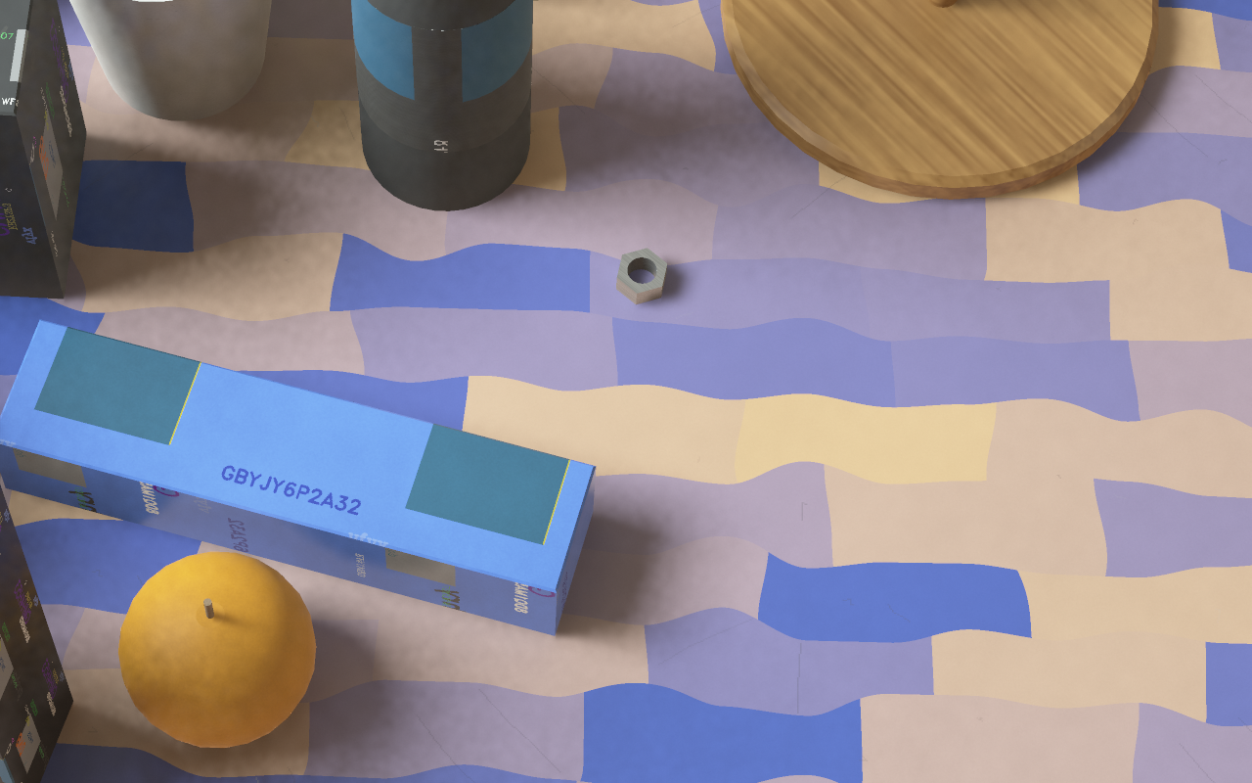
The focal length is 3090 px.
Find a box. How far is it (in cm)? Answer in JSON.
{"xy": [296, 477], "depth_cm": 99.8}
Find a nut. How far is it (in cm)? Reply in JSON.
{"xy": [645, 263], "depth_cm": 107.7}
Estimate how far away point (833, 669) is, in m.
1.02
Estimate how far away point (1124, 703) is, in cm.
101.4
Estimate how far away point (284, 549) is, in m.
1.01
